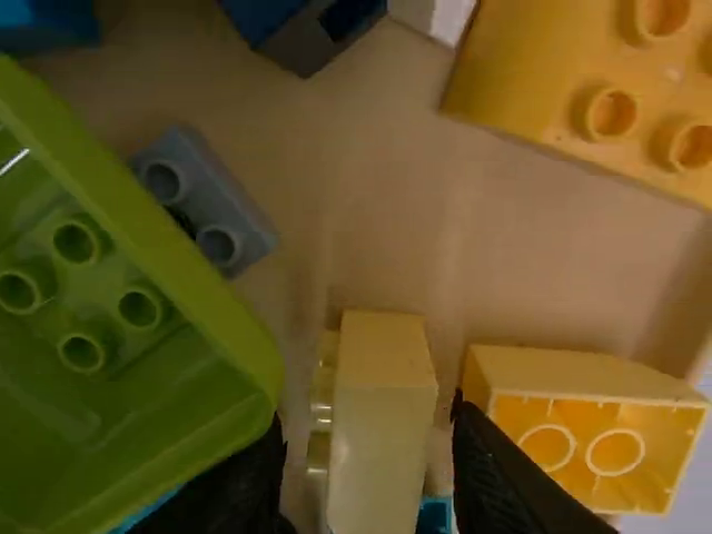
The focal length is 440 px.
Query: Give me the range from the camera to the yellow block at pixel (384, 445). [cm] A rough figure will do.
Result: 8 cm
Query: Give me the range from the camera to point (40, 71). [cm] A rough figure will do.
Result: 9 cm
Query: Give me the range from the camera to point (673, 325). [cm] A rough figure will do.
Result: 11 cm
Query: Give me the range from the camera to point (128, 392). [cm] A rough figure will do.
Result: 9 cm
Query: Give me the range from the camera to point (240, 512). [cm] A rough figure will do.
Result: 7 cm
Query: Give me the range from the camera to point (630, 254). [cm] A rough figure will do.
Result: 10 cm
